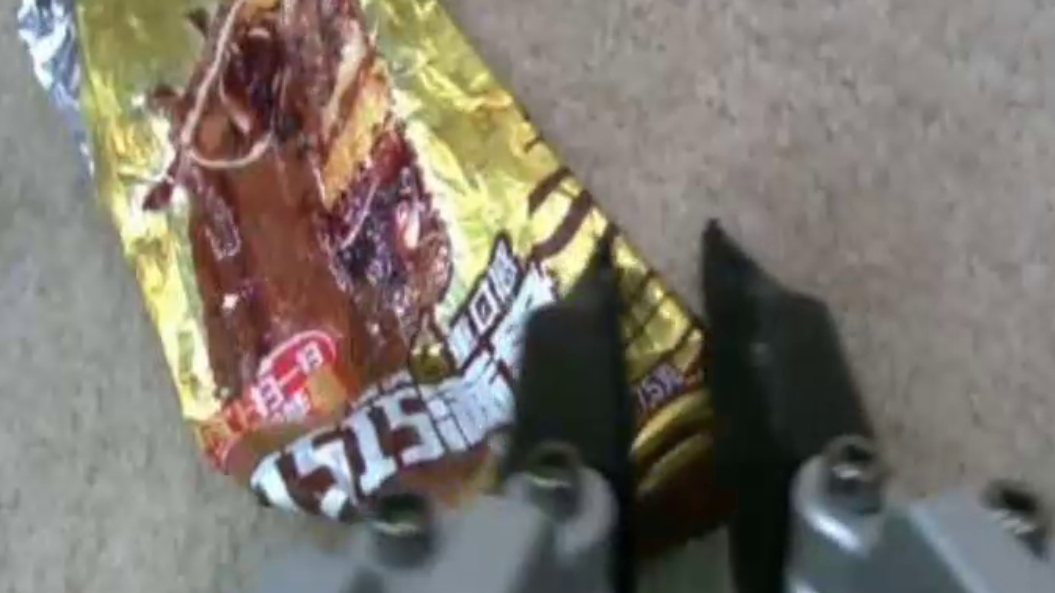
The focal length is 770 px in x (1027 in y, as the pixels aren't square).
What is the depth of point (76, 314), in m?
0.174
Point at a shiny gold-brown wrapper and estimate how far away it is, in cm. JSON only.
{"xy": [290, 190], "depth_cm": 14.7}
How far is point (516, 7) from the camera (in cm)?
17.1
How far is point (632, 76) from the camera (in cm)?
15.4
